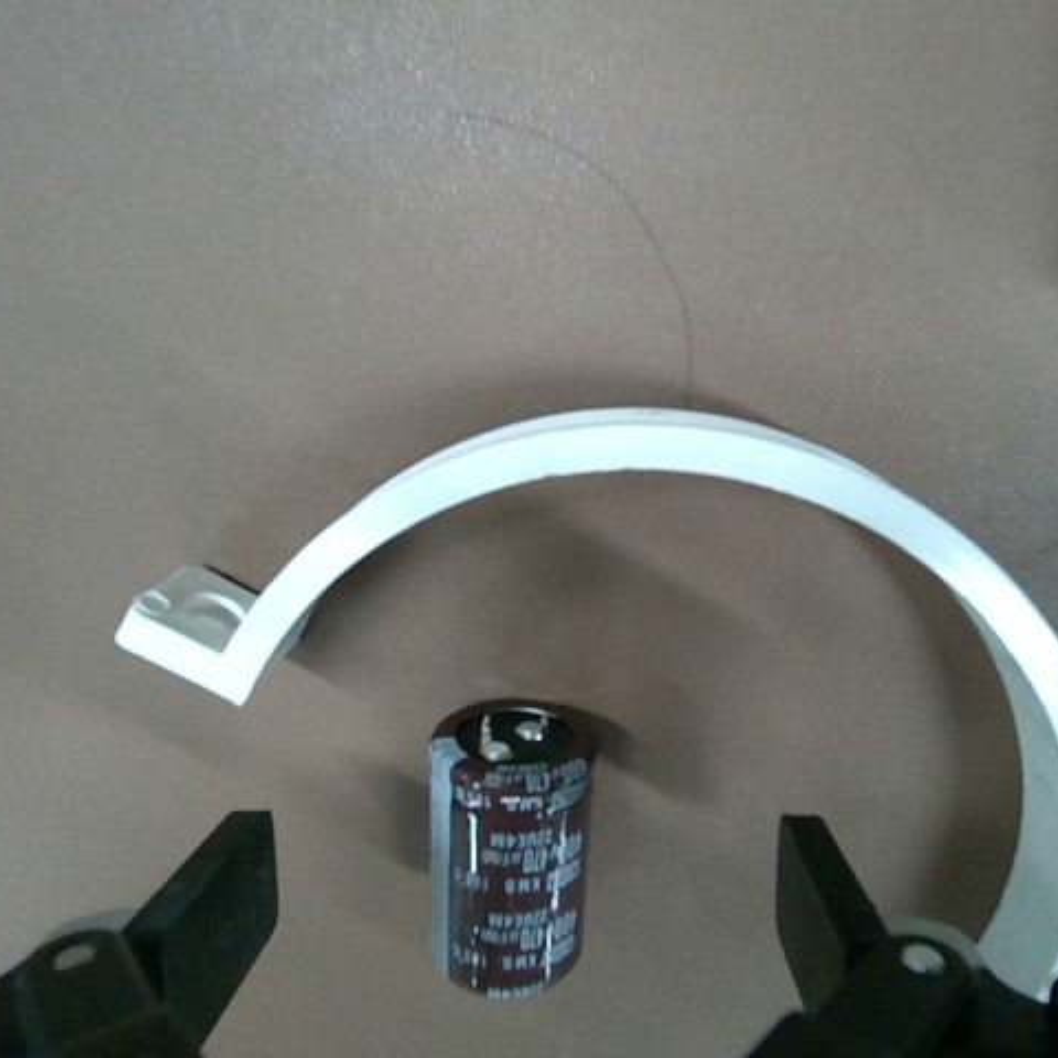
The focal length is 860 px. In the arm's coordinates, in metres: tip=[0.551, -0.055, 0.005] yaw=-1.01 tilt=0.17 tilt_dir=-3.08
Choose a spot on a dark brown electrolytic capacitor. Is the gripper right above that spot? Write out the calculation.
Dark brown electrolytic capacitor: at (514, 851)
Going straight down, the gripper lands at: (526, 861)
Offset right in the image ≈ 0.000 m
Offset up in the image ≈ 0.012 m
Image right, in the arm's axes = (cos(yaw), sin(yaw)) = (cos(-1.01), sin(-1.01)) = (0.532, -0.847)
Image up, in the arm's axes = (-sin(yaw), cos(yaw)) = (0.847, 0.532)
Move = offset right × image right + offset up × image up = 0.000 × (0.532, -0.847) + 0.012 × (0.847, 0.532) = (0.010, 0.006) m
Target = tip + move = (0.551, -0.055) + (0.010, 0.006) = (0.561, -0.049) m
Distance to move = √(0.010² + 0.006²) = 0.012 m
Lined up (within 0.02 m)? 0.012 < 0.02, so yes
